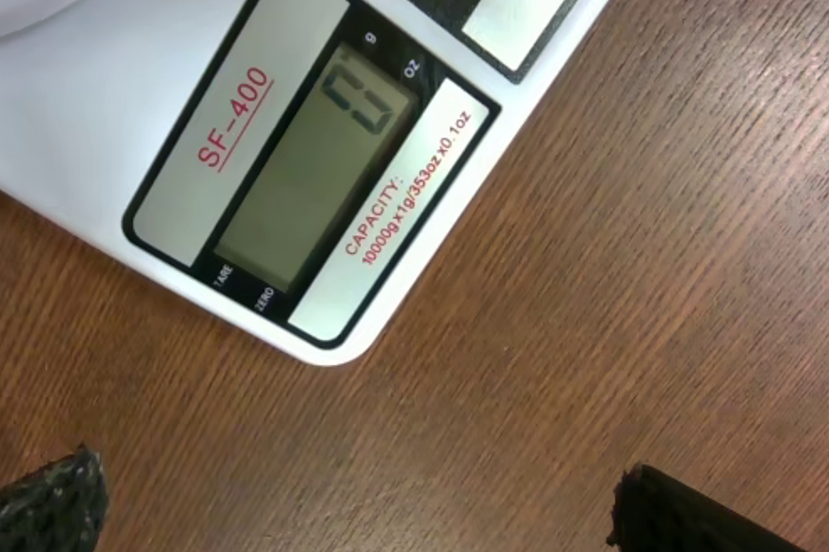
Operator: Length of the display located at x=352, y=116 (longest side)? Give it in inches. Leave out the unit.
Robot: 2.0
